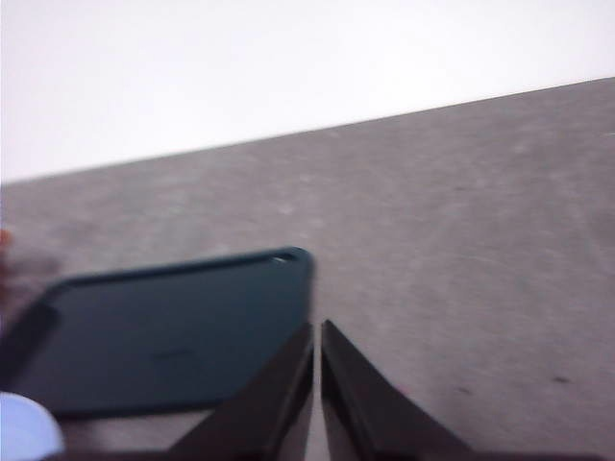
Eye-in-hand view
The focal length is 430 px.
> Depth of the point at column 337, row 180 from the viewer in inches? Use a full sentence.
The point at column 337, row 180 sits 20.8 inches from the camera.
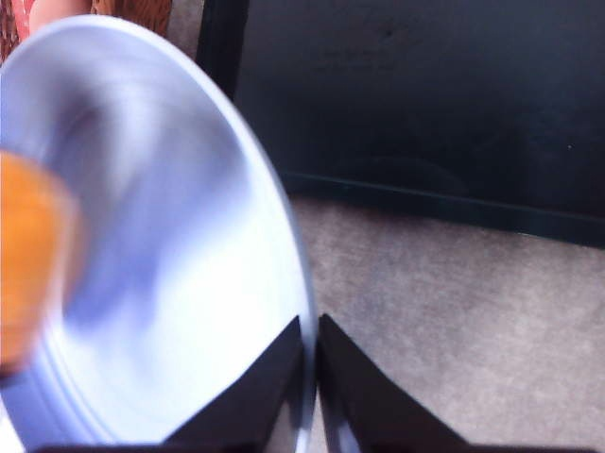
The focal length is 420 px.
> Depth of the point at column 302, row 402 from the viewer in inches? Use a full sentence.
The point at column 302, row 402 sits 4.0 inches from the camera.
